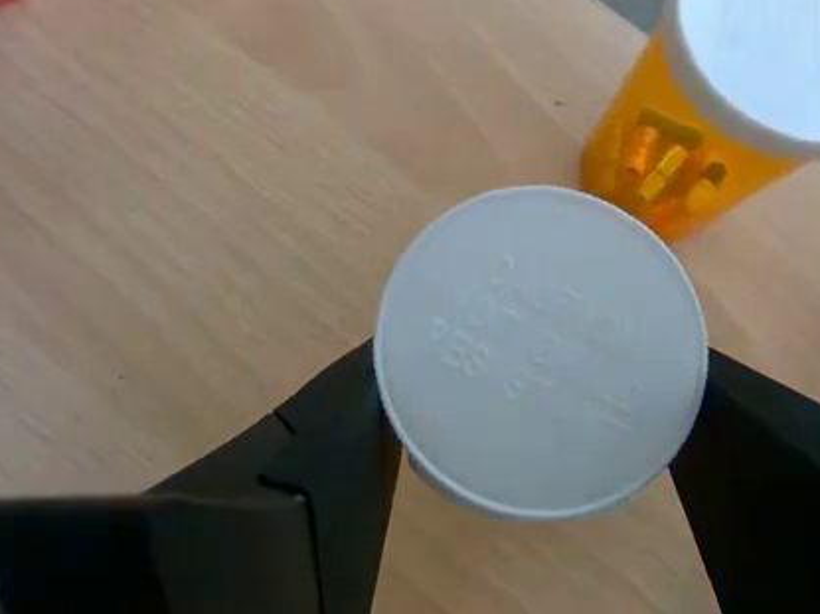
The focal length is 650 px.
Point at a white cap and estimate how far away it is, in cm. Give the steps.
Position in the image: (542, 338)
Opposite edges: (374, 353), (706, 353)
Apparent span = 706 − 374 = 332 px
Physical span ≈ 4.4 cm
Depth = focal length × physical span / apparent span = 650 × 4.4 / 332 = 8.6 cm
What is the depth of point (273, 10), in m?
0.171
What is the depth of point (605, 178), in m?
0.162
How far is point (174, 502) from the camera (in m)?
0.038
